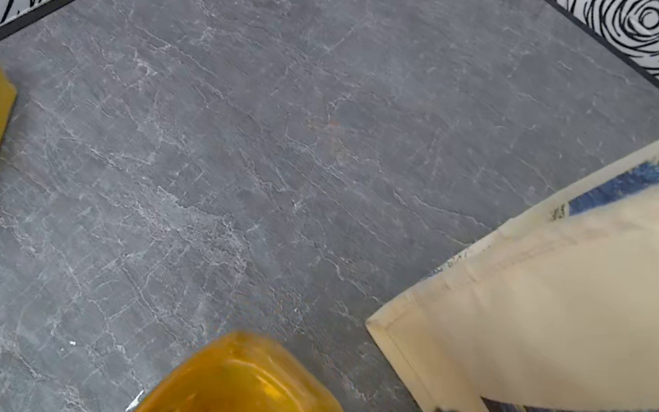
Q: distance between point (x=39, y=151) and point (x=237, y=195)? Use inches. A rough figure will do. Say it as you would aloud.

seven inches

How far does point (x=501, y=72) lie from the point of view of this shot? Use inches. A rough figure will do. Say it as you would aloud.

eighteen inches

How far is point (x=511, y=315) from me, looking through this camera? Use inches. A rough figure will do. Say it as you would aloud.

eight inches

